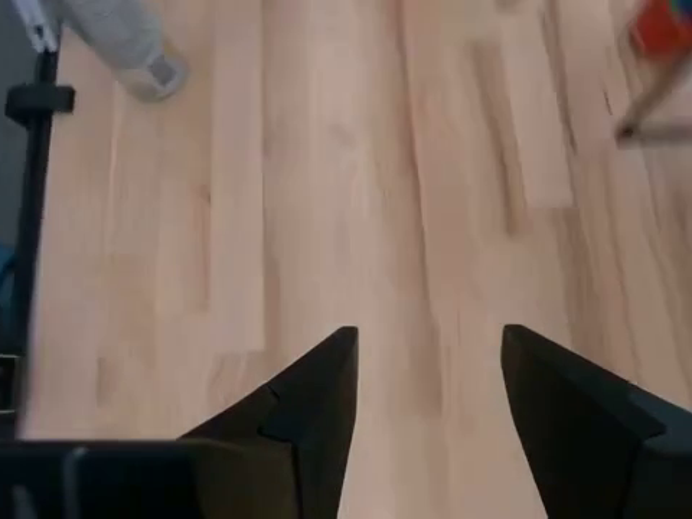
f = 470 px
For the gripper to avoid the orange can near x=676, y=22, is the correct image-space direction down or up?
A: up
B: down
B: down
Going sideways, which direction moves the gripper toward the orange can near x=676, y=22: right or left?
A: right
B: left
A: right
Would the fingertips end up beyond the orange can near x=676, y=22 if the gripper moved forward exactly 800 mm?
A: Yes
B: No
A: Yes
